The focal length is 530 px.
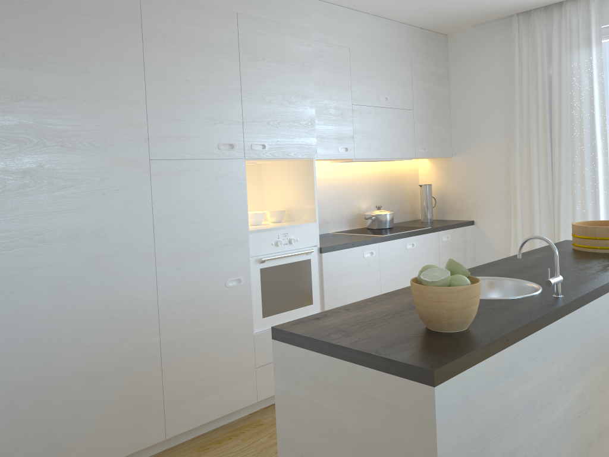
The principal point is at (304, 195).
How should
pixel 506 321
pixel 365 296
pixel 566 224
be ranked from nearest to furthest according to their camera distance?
pixel 506 321 < pixel 365 296 < pixel 566 224

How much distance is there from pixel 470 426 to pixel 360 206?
3380 millimetres

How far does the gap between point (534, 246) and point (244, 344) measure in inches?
104

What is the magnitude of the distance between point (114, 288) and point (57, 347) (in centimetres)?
35

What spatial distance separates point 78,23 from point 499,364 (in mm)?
2264

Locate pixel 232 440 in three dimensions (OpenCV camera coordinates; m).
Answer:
(-0.40, 1.35, 2.89)

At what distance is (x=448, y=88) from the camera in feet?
16.4

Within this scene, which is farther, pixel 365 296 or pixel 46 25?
pixel 365 296

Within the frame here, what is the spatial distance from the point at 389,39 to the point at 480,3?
0.75 m

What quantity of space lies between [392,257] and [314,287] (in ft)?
2.74

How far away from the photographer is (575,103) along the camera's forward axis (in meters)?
4.10

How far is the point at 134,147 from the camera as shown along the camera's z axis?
2631 mm

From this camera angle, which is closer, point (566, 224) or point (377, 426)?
point (377, 426)

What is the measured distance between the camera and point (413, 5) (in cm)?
405

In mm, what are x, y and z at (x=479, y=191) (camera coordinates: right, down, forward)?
(1607, -31, 4830)

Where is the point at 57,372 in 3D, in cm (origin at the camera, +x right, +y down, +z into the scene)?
(-111, 80, 237)

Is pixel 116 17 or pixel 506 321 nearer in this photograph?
pixel 506 321

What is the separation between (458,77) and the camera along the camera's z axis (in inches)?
194

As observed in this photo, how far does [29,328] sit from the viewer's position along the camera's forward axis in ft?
7.52

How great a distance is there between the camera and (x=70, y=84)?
2422 mm

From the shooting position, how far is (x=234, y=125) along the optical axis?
3049mm

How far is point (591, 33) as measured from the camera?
401 centimetres

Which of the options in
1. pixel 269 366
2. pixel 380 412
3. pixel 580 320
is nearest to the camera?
pixel 380 412
